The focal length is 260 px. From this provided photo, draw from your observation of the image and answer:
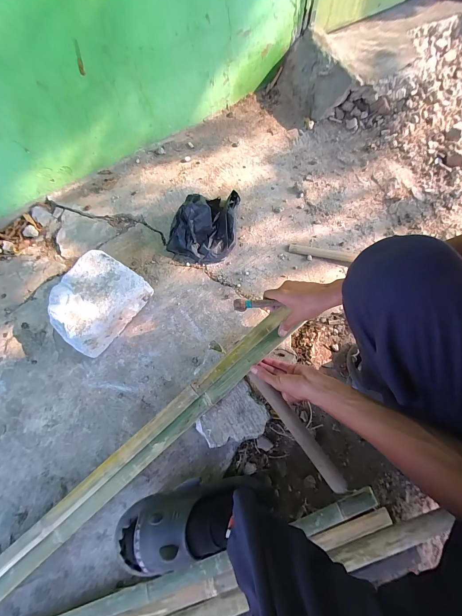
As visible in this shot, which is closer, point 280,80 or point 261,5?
point 261,5

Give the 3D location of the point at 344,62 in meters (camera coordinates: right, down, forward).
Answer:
(0.361, -0.787, 0.810)

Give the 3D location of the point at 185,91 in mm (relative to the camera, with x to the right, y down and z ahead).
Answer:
(-151, -715, 829)

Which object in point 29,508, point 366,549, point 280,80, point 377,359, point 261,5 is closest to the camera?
point 377,359

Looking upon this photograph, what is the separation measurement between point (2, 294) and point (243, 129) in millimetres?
958

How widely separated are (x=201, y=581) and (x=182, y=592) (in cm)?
3.7

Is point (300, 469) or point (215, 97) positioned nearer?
point (300, 469)

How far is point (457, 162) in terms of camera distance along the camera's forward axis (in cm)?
80.2

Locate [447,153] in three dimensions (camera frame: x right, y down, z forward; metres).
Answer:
(0.677, -0.488, 0.815)

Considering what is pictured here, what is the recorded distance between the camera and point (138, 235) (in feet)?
2.635

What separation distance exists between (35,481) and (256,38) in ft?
4.487

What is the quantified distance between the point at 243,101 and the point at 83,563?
1379mm

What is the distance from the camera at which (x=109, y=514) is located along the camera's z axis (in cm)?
57.0

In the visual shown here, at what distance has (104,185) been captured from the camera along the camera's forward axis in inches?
33.94

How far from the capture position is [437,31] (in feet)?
3.263

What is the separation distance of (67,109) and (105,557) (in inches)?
43.43

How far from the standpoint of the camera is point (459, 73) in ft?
3.094

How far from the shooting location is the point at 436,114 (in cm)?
84.6

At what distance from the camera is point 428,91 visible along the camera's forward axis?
33.34 inches

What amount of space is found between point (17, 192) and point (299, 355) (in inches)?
39.23

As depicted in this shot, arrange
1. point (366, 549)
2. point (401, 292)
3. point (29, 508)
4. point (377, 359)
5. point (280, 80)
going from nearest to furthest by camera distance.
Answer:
1. point (401, 292)
2. point (377, 359)
3. point (366, 549)
4. point (29, 508)
5. point (280, 80)

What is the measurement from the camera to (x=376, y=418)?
400 mm

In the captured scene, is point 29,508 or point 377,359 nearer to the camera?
point 377,359
